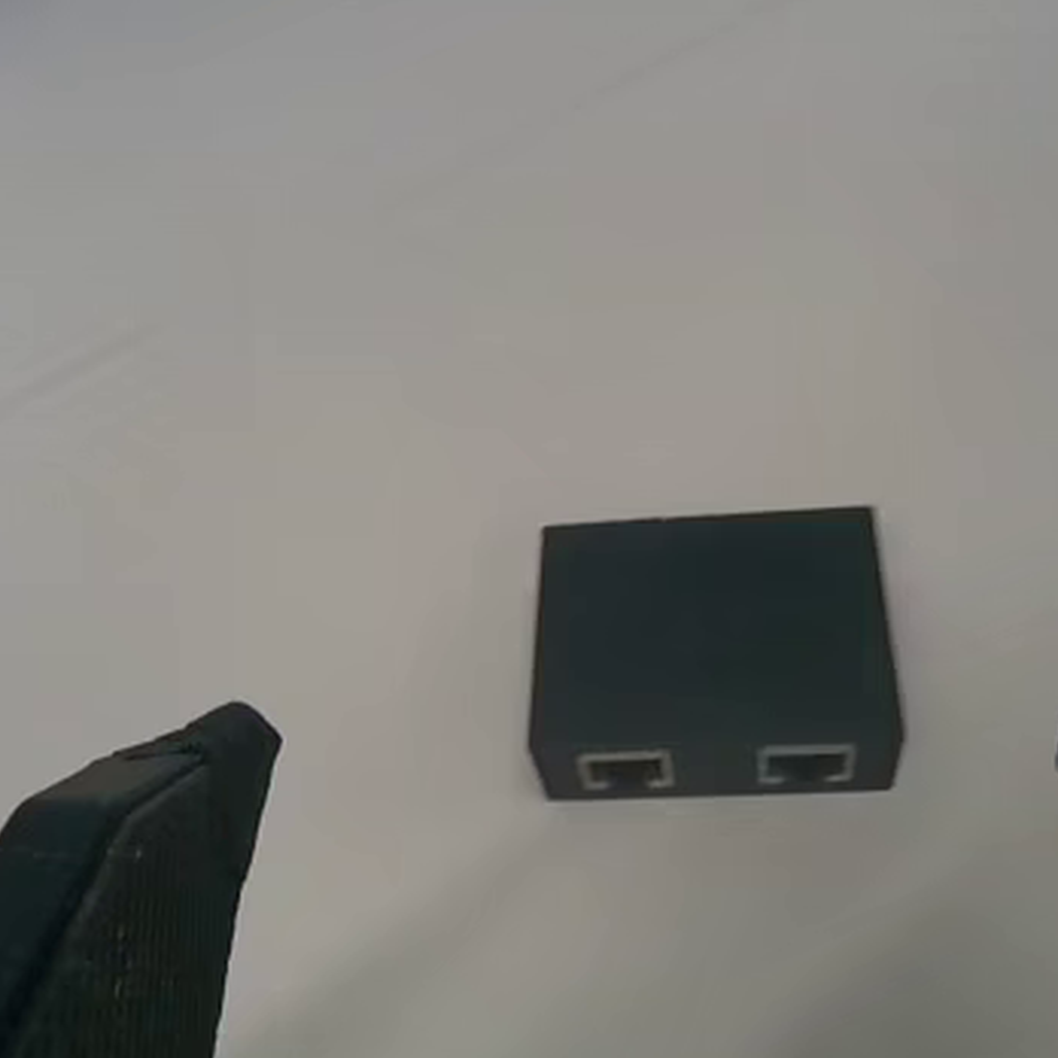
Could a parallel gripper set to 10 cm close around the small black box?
Yes.
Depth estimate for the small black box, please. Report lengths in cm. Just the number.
17.4
